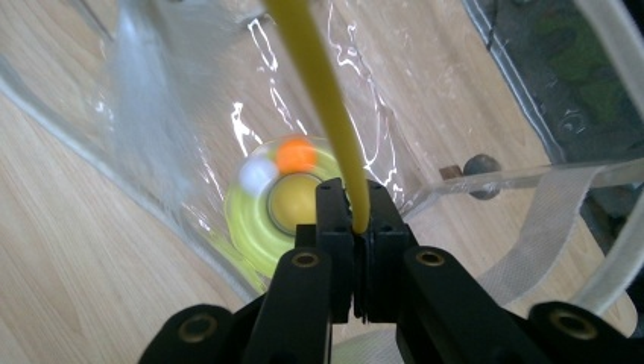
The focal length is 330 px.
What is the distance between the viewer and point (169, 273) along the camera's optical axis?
288 millimetres

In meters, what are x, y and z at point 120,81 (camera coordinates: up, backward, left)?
(0.089, -0.291, 0.178)

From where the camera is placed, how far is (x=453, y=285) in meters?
0.065

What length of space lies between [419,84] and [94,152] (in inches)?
12.38

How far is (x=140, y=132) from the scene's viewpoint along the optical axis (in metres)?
0.291

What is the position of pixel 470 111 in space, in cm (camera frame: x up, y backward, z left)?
(7.6, -35.4, -16.0)

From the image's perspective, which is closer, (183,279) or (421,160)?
(183,279)

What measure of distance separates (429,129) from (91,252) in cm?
33.4

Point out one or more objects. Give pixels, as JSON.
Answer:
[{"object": "small orange ball", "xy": [295, 156]}, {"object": "thin yellow wand", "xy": [319, 84]}]

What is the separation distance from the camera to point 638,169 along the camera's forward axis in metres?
0.146

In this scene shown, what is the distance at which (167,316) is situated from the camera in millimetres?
285

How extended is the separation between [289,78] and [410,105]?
12.7 centimetres

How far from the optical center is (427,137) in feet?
1.123

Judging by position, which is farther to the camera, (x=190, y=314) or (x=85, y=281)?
(x=85, y=281)

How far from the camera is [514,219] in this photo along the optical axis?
357 mm

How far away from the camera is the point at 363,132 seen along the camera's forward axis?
329mm

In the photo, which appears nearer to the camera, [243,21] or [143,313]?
[143,313]

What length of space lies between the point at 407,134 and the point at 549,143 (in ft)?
0.564
